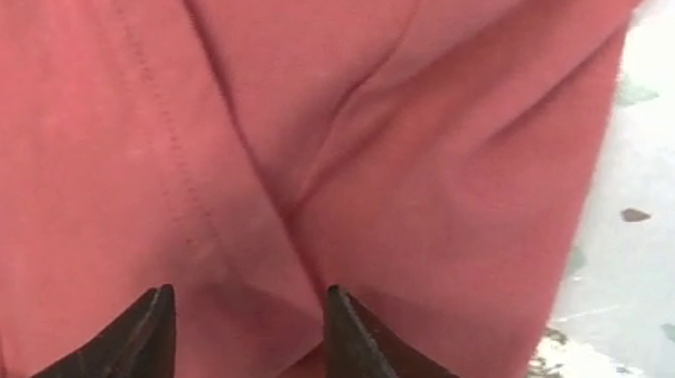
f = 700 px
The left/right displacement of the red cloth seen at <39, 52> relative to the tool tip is 49 millimetres left.
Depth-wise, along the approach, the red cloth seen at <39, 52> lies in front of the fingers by 54 millimetres.
